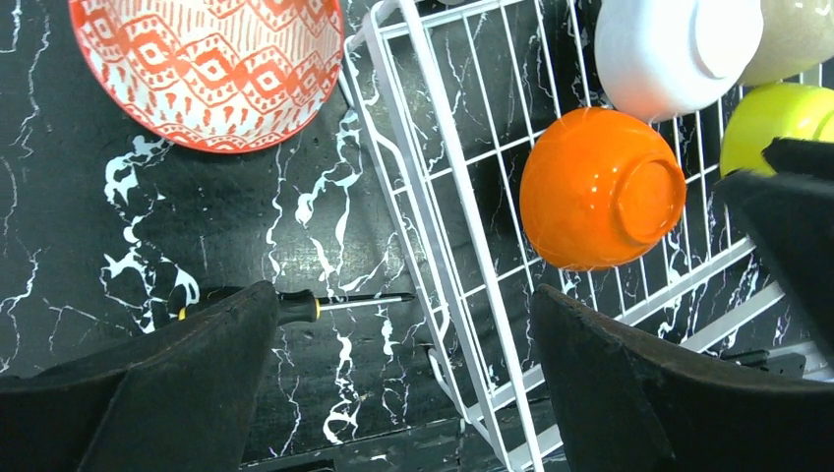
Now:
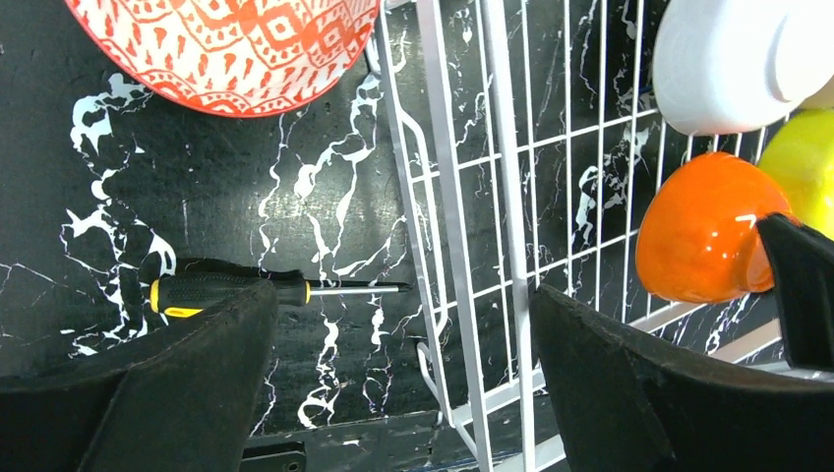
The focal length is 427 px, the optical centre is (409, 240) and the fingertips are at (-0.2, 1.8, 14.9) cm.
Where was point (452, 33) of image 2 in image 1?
[416, 66]
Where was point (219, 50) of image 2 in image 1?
[219, 105]
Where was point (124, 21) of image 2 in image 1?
[142, 90]
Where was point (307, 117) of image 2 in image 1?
[299, 152]
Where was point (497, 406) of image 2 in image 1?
[510, 399]
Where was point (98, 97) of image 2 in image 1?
[125, 157]
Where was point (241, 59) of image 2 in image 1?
[238, 109]
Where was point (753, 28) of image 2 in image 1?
[670, 19]
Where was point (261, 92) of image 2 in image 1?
[255, 132]
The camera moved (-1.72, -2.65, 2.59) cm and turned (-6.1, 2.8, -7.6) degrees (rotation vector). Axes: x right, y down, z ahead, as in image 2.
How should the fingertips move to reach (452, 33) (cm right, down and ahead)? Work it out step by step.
Match in image 1: (416, 66)
Lens distortion: small
With the camera's turn undone = (416, 66) rotated by (6.1, -2.8, 7.6) degrees = (422, 12)
Parallax in x = 422 − 452 = -30 px
Pixels from centre = 422 − 409 = 13 px
Depth = (focal length × move right − pixels from centre × move ahead) / parallax = (427 × (-1.72) − 13 × 2.59) / (-30) = (-734.44 − 33.67) / (-30) = -768.11 / (-30) = 25.6 cm
Right of the camera = (x − centre x) × depth / focal length = (452 − 409) × 25.6 / 427 = 2.6 cm
Down from the camera = (y − centre y) × depth / focal length = (33 − 240) × 25.6 / 427 = -12.4 cm
Offset = (right, down, depth) − fingertips = (2.6, -12.4, 25.6) − (-0.2, 1.8, 14.9) = (2.8, -14.2, 10.7) cm
Between the fingers? no
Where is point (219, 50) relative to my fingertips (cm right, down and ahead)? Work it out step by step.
Match in image 1: (219, 105)
Lens distortion: small
With the camera's turn undone = (219, 105) rotated by (6.1, -2.8, 7.6) degrees = (208, 22)
Parallax in y = 22 − 50 = -28 px
Pixels from centre = 22 − 240 = -218 px
Depth = (focal length × move down − pixels from centre × move ahead) / parallax = (427 × (-2.65) − (-218) × 2.59) / (-28) = (-1131.55 − (-564.62)) / (-28) = -566.93 / (-28) = 20.2 cm
Right of the camera ≈ -9.1 cm
Down from the camera ≈ -9.1 cm
Offset = (right, down, depth) − fingertips = (-9.1, -9.1, 20.2) − (-0.2, 1.8, 14.9) = (-8.9, -10.9, 5.3) cm
Between the fingers? no
